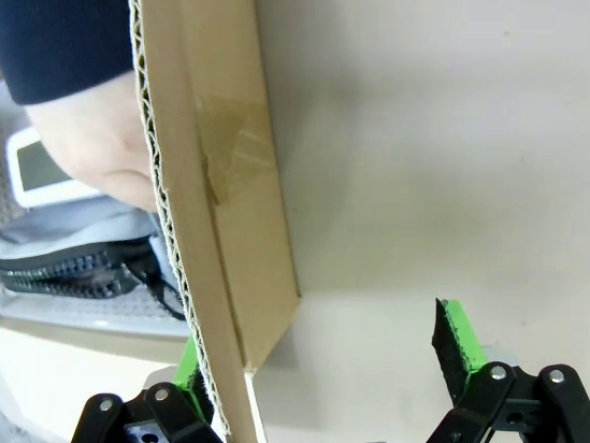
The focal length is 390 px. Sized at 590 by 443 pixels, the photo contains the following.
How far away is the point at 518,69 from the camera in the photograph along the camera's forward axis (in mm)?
218

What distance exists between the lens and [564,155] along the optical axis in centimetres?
22.1

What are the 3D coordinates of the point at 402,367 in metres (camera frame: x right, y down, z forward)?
(0.086, 0.118, 0.295)

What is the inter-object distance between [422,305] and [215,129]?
7.63 inches

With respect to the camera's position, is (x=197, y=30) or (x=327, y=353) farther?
(x=327, y=353)

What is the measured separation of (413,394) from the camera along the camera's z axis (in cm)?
29.8

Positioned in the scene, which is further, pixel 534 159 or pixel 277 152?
pixel 277 152

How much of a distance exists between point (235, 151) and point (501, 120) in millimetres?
173

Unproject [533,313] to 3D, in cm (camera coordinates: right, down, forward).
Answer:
(17.9, 6.9, 25.2)

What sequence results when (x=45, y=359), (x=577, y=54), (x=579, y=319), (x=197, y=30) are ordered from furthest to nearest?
(x=45, y=359), (x=579, y=319), (x=577, y=54), (x=197, y=30)

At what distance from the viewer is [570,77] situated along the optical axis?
20.7 cm

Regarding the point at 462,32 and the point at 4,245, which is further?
the point at 4,245

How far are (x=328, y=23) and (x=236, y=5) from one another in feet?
0.212

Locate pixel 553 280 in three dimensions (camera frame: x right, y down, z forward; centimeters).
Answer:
(18.9, 4.2, 24.1)

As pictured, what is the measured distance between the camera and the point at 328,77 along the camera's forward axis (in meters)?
0.260

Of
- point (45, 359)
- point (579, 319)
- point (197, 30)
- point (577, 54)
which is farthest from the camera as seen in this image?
point (45, 359)

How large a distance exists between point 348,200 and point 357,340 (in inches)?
4.44

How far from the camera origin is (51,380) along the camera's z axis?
0.963 feet

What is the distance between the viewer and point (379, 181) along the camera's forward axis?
0.874ft

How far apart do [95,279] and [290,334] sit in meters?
0.162

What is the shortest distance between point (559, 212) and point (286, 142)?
0.664ft

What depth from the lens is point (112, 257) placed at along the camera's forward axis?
0.232 m

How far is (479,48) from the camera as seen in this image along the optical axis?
224 mm
